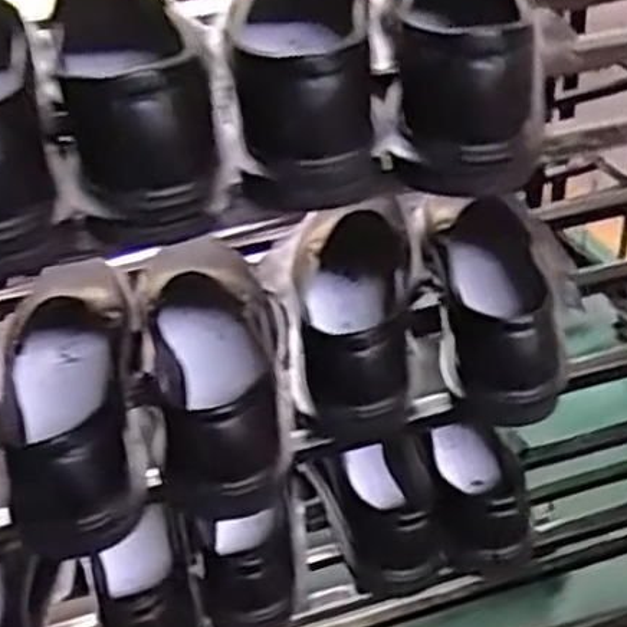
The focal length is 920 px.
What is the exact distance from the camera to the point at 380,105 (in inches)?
22.16

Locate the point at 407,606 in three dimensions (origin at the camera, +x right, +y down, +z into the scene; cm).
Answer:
(11.4, 35.4, 110.1)

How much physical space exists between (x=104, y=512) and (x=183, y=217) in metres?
0.219

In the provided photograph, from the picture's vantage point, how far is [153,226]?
496mm

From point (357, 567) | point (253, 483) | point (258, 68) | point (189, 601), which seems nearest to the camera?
point (258, 68)

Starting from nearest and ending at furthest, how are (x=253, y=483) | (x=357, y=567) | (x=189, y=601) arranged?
(x=253, y=483), (x=189, y=601), (x=357, y=567)

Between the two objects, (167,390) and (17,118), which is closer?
(17,118)

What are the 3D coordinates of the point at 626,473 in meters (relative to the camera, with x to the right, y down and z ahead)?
(0.428, 0.219, 1.242)

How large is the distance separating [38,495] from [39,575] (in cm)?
22.9

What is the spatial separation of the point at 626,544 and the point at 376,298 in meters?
0.554

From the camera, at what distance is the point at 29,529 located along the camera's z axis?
61.7 centimetres

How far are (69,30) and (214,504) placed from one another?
0.335m

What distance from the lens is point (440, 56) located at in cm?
50.1

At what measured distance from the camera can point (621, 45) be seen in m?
0.687

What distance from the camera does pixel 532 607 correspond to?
1.442 m

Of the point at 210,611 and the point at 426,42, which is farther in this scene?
the point at 210,611

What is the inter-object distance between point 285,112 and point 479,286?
431mm

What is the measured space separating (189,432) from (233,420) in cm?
3.2

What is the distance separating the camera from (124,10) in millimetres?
607

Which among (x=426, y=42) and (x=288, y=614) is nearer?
(x=426, y=42)

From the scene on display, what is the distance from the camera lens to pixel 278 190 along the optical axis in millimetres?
520

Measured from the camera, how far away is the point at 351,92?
20.67 inches

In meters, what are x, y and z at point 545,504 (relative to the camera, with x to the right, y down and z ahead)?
(0.312, 0.256, 1.222)
